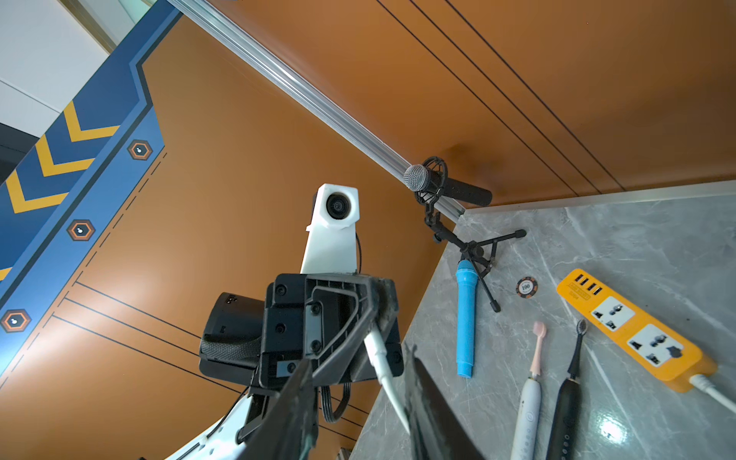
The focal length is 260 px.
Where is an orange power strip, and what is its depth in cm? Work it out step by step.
Location: (633, 331)
Edges: (621, 348), (648, 314)
Apparent span = sqrt((648 - 621)**2 + (348 - 314)**2) = 43 px
Real span ~ 5.0 cm
Distance = focal length * real span / apparent span = 260 * 5.0 / 43 = 30.2 cm
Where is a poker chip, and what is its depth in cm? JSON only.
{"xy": [526, 286], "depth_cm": 49.0}
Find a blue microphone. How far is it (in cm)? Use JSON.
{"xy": [464, 323], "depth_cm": 53.4}
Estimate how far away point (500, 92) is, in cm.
41.3
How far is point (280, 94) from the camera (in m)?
0.680
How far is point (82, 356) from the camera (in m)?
0.546
